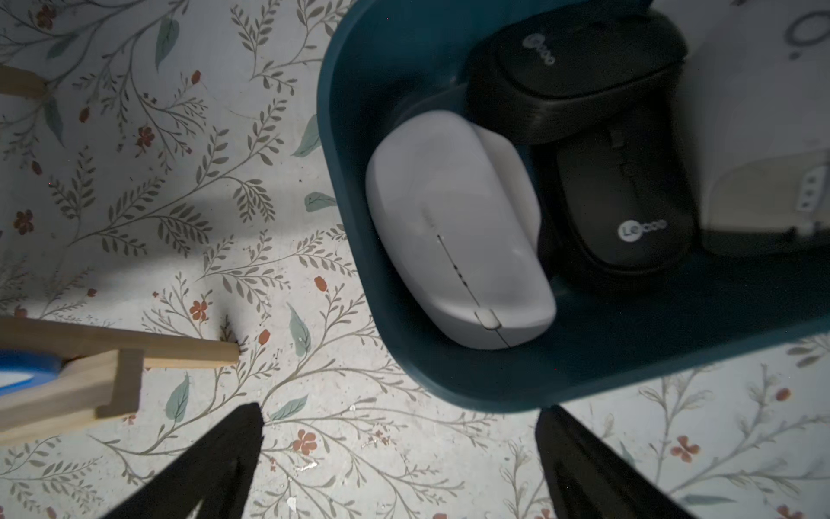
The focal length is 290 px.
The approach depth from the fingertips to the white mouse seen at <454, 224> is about 4.4 cm.
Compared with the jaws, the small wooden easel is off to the left.
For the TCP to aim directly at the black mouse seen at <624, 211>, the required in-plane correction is 10.4 cm to the right and 4.3 cm up.
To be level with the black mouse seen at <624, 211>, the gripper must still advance 7.0 cm.
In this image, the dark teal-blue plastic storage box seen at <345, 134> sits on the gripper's left.
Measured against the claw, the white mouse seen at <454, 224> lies right.
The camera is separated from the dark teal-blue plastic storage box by 12.8 cm.
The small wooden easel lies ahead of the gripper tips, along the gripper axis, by 1.5 cm.
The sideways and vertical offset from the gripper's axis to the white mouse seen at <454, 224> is 1.9 cm to the right and 4.7 cm up.
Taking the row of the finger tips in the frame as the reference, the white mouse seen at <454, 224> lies above it.
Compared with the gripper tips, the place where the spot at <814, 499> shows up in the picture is lower.
